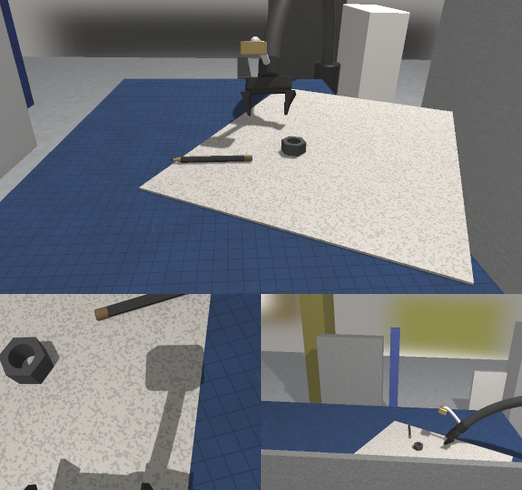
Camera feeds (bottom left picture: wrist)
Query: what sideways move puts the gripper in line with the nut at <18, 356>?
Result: The lateral offset of the nut at <18, 356> from the gripper fingertips is 0.073 metres left.
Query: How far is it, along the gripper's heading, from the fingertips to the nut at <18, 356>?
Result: Only counting the approach direction, the nut at <18, 356> is forward of the fingertip plane by 0.092 metres.
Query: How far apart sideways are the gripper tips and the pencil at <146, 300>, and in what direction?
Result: The lateral offset of the pencil at <146, 300> from the gripper fingertips is 0.055 metres right.
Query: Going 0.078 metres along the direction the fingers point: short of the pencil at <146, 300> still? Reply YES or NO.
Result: YES
